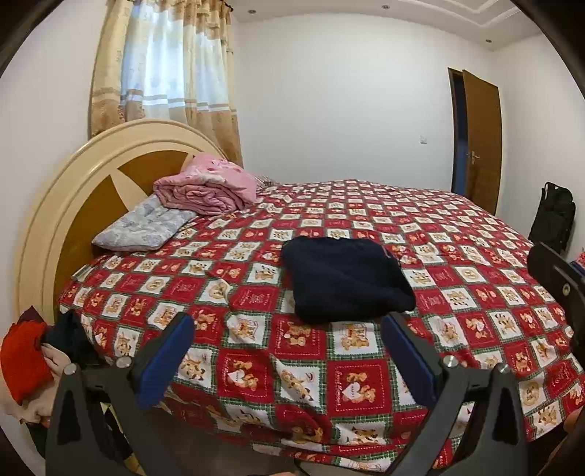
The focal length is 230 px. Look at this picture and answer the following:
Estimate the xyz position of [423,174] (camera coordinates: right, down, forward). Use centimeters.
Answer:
(161.0, -88.1, 215.1)

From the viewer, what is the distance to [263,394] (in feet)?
0.920

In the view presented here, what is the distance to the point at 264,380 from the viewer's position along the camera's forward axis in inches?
11.79

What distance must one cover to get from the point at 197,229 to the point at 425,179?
2507 mm

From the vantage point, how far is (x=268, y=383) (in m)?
0.295

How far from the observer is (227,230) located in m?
0.831

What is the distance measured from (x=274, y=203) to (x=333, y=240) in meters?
0.620

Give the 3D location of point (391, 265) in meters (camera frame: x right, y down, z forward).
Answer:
(0.206, 0.030, 0.404)

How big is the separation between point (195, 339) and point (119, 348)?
0.652 feet

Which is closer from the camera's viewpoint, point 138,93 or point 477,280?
point 477,280

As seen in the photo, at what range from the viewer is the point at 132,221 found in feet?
2.666

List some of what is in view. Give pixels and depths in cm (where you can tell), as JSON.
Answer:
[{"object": "red patterned bedspread", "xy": [256, 370], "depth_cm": 31.5}, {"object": "grey pillow", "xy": [146, 227], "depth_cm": 78.1}, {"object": "brown door", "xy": [481, 139]}, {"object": "folded pink blanket", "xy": [208, 189], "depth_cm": 99.5}, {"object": "black bag", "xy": [554, 216]}, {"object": "dark navy garment", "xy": [344, 278], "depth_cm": 40.3}]

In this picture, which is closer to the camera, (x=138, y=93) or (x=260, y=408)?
(x=260, y=408)

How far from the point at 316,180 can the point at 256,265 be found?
79.00 inches

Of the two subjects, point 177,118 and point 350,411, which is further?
point 177,118

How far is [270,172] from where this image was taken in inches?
93.62

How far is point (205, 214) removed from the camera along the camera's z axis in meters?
1.027

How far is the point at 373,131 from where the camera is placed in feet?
6.779
